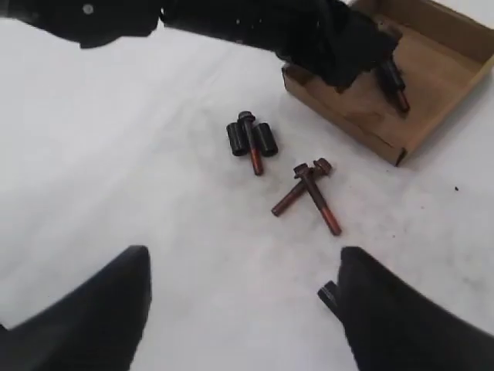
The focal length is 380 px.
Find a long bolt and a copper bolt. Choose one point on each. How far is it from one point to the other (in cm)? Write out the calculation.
Long bolt: at (302, 170), depth ≈ 36.8 cm
Copper bolt: at (321, 169), depth ≈ 36.9 cm
Gap in the image plane ≈ 1.8 cm
Depth gap = 36.9 - 36.8 = 0.1 cm
Distance = √(gap in the image plane² + depth gap²) = √(1.8² + 0.1²) = 1.8 cm
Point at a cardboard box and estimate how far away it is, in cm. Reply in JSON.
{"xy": [444, 52], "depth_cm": 41.1}
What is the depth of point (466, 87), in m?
0.346
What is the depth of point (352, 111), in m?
0.403
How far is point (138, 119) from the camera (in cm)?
45.7
